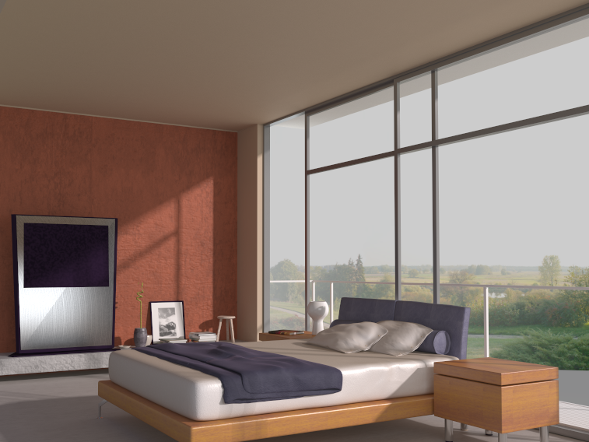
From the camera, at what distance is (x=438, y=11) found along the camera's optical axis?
5.22 m

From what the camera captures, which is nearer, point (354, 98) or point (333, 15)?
point (333, 15)

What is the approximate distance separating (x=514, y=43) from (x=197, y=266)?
5.09 meters

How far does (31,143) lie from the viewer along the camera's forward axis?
8184mm

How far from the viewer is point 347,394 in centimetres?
469

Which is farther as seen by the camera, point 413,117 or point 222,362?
point 413,117

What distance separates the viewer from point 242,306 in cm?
935

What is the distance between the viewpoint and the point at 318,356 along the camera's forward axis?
17.3ft

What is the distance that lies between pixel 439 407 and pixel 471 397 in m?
0.33

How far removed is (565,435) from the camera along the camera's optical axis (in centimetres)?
509

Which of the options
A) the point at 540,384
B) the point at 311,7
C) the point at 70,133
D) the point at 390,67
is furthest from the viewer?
the point at 70,133

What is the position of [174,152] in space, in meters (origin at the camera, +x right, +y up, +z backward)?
(-1.59, 0.90, -9.14)

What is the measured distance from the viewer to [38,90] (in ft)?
24.3

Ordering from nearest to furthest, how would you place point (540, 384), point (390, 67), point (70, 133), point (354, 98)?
point (540, 384) → point (390, 67) → point (354, 98) → point (70, 133)

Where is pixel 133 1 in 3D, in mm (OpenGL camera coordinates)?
(-1160, 1576, -4989)

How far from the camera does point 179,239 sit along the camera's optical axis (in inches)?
358

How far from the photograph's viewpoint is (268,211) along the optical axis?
9125 millimetres

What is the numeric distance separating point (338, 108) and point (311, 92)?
0.85 m

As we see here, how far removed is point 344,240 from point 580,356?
9255 millimetres

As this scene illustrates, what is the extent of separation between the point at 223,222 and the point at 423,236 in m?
17.0

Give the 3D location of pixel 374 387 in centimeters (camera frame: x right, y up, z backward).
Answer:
(56, -117, -482)

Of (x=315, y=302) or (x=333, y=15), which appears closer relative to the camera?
(x=333, y=15)

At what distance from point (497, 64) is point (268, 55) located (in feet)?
7.15
